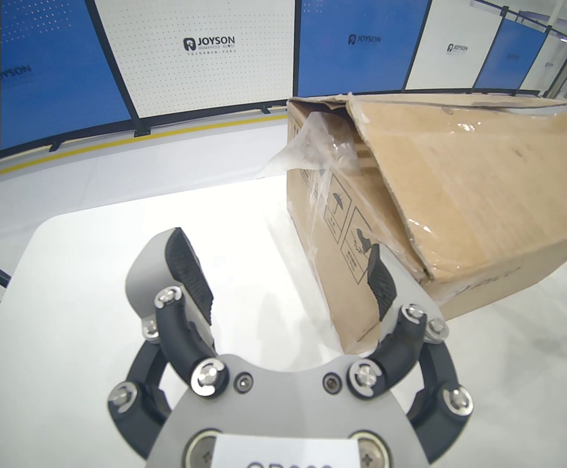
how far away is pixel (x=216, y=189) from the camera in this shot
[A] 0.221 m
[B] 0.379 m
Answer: B
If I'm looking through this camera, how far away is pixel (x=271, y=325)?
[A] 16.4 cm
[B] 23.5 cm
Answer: B
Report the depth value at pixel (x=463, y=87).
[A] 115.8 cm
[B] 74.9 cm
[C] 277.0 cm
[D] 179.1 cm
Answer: C
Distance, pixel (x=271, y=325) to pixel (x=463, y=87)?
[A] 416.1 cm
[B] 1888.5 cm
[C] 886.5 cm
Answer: A
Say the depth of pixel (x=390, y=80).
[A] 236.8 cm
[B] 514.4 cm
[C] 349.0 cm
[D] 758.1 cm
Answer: A
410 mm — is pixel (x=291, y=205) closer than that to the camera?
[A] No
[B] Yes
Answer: B
